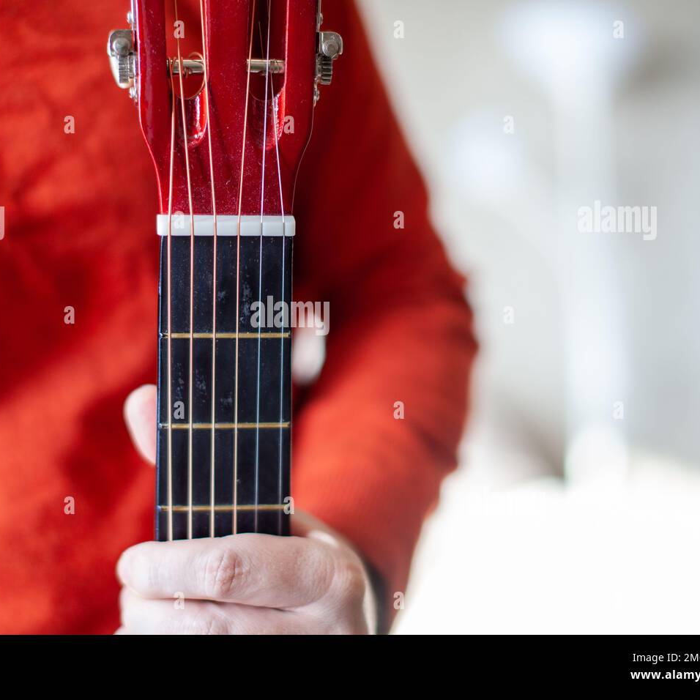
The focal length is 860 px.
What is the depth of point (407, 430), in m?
0.37
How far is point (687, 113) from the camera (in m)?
0.42
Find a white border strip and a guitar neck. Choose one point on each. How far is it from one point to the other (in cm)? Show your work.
White border strip: pixel (227, 225), depth ≈ 29.7 cm
Guitar neck: pixel (223, 377), depth ≈ 30.4 cm
Offset in the image plane ≈ 5.3 cm
Depth offset = 30.4 − 29.7 = 0.7 cm
Straight-line distance = √(offset in the image plane² + depth offset²) = √(5.3² + 0.7²) = 5.3 cm
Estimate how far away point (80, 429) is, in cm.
35.5
